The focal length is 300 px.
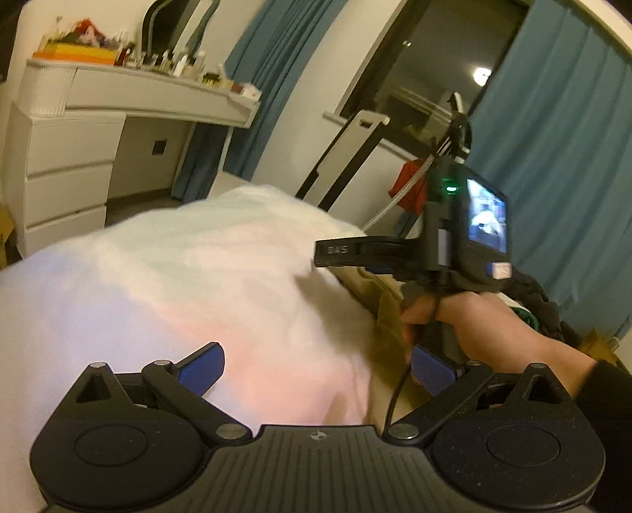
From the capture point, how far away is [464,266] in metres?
0.19

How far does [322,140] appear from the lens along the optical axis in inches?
60.54

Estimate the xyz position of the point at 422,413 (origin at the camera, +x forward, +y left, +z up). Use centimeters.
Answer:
(6.6, -2.6, -3.6)

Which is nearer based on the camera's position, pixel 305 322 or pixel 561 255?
pixel 305 322

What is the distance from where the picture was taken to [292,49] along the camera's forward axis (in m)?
1.31

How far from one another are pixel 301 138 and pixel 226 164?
1.590ft

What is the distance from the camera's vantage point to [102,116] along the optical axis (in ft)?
2.12

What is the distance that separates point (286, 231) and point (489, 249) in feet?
0.97

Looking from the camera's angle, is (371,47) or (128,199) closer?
(371,47)

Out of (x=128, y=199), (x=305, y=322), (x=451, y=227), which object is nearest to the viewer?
(x=451, y=227)

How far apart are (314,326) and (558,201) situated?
1631mm

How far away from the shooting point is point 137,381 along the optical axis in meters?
0.08

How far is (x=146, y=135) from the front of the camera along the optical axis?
4.213 ft

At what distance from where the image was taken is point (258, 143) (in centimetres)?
155.1

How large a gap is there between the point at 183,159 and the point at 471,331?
1.89m

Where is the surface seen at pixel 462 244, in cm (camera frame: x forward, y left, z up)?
(19.3, -10.3, 2.2)

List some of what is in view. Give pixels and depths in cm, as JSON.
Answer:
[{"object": "tan garment", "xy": [375, 288], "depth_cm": 35.5}]

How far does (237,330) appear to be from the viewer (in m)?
0.25
